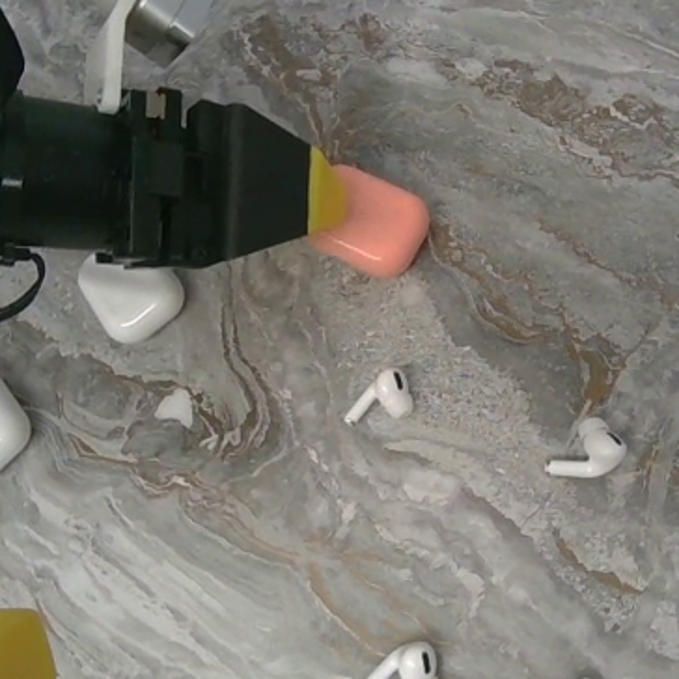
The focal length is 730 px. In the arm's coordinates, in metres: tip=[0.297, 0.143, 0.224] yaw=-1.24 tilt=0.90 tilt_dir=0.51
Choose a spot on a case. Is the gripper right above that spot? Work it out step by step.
Case: at (370, 224)
Where the gripper would land: (531, 668)
Offset right in the image: about -0.056 m
Offset up in the image: about 0.193 m
Image right, in the arm's axes = (cos(yaw), sin(yaw)) = (cos(-1.24), sin(-1.24)) = (0.325, -0.946)
Image up, in the arm's axes = (-sin(yaw), cos(yaw)) = (0.946, 0.325)
Move = offset right * image right + offset up * image up = -0.056 * (0.325, -0.946) + 0.193 * (0.946, 0.325) = (0.164, 0.116) m
Target = tip + move = (0.297, 0.143) + (0.164, 0.116) = (0.461, 0.259) m
Length of the move = sqrt(0.164^2 + 0.116^2) = 0.201 m
Lined up (within 0.02 m)? 0.201 >= 0.02, so no
